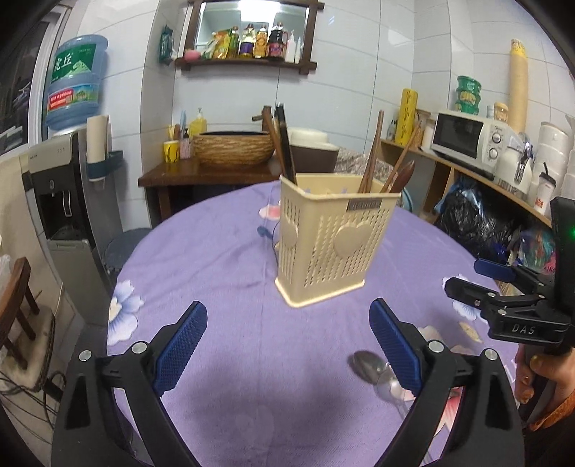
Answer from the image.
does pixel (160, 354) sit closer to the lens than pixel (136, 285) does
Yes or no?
yes
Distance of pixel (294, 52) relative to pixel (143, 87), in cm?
76.9 cm
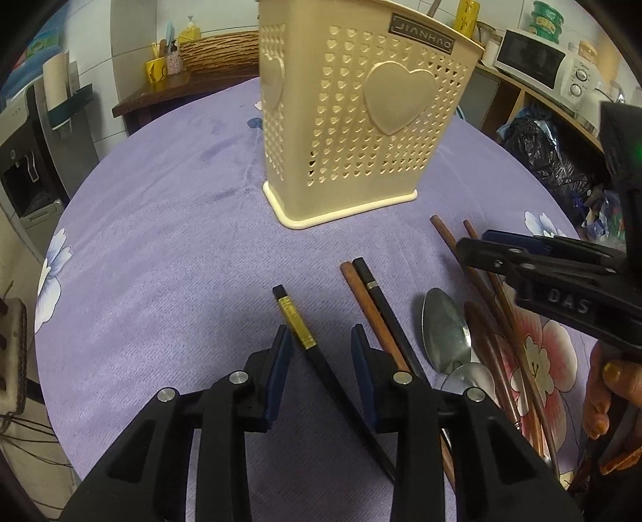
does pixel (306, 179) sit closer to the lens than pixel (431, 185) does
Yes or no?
yes
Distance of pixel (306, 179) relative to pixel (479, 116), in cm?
121.6 cm
